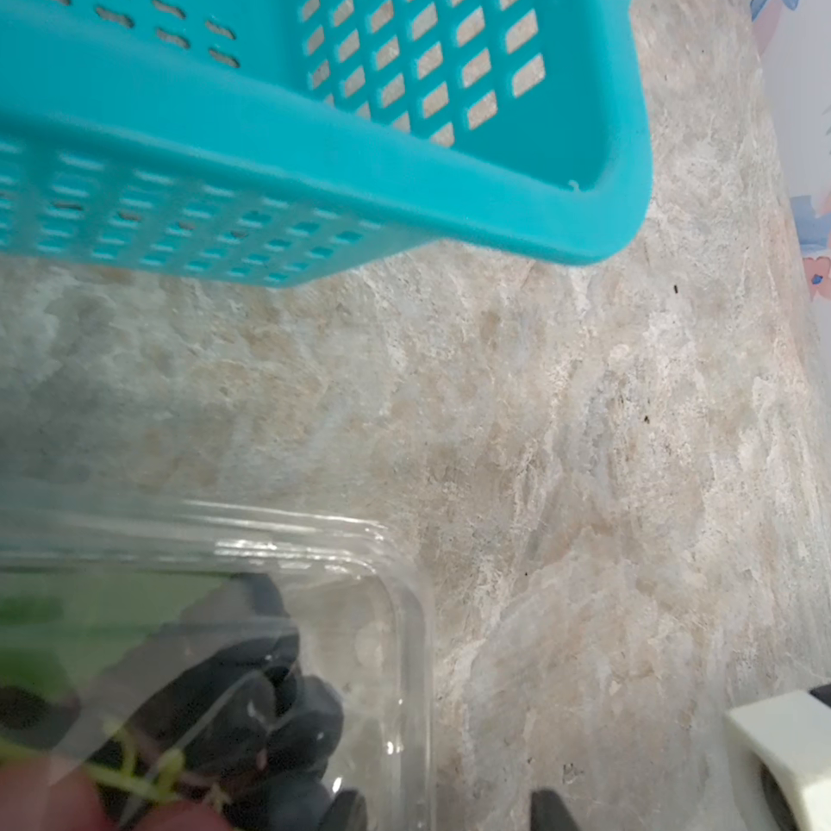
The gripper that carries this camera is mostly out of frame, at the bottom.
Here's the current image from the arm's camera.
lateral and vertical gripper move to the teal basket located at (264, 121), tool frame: Left: 2.3 cm and up: 9.3 cm
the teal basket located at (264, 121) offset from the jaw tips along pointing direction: 1.9 cm
